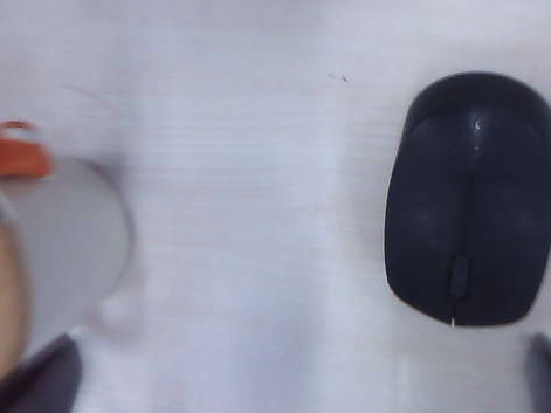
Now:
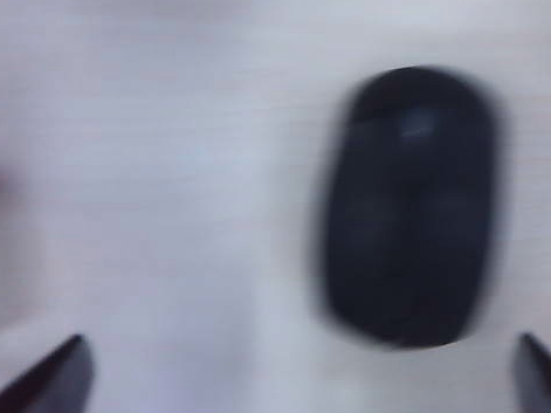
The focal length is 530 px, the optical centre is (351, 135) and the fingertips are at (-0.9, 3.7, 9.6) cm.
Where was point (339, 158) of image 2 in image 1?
[405, 153]
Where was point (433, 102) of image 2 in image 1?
[491, 102]
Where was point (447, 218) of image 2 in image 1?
[504, 208]
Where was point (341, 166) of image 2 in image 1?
[407, 158]
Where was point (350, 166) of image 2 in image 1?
[416, 158]
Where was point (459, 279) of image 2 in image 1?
[517, 263]
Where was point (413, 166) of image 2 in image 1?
[473, 160]
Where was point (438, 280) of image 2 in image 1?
[497, 263]
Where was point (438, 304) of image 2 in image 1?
[498, 286]
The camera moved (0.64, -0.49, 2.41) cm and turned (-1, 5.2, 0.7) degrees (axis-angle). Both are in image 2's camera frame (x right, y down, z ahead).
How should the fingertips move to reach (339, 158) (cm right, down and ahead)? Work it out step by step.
Match in image 1: (405, 153)
Lens distortion: small
With the camera's turn undone = (405, 153) rotated by (1, -5.2, -0.7) degrees = (357, 143)
Shift in x = 357 - 339 = 18 px
Pixels from centre = 357 - 351 = 6 px
Depth = (focal length * move right - pixels from centre * move ahead) / shift = (530 * 0.64 - 6 * 2.41) / 18 = (339.2 - 14.46) / 18 = 324.74 / 18 = 18.0 cm
Right of the camera = (x - centre x) * depth / focal length = (339 - 351) * 18.0 / 530 = -0.4 cm
Down from the camera = (y - centre y) * depth / focal length = (158 - 135) * 18.0 / 530 = 0.8 cm
Offset = (right, down, depth) - fingertips = (-0.4, 0.8, 18.0) - (-0.9, 3.7, 9.6) = (0.5, -2.9, 8.4) cm
Between the fingers? no
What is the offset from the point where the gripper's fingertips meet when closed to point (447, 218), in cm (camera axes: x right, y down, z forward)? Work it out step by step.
Match in image 1: (504, 208)
Lens distortion: small
With the camera's turn undone = (504, 208) rotated by (1, -5.2, -0.7) degrees = (454, 196)
Shift in y = 196 - 218 = -22 px
Pixels from centre = 196 - 135 = 61 px
Depth = (focal length * move down - pixels from centre * move ahead) / shift = (530 * (-0.49) - 61 * 2.41) / (-22) = (-259.7 - 147.01) / (-22) = -406.71 / (-22) = 18.5 cm
Right of the camera = (x - centre x) * depth / focal length = (447 - 351) * 18.5 / 530 = 3.4 cm
Down from the camera = (y - centre y) * depth / focal length = (218 - 135) * 18.5 / 530 = 2.9 cm
Offset = (right, down, depth) - fingertips = (3.4, 2.9, 18.5) - (-0.9, 3.7, 9.6) = (4.3, -0.8, 8.9) cm
Between the fingers? no
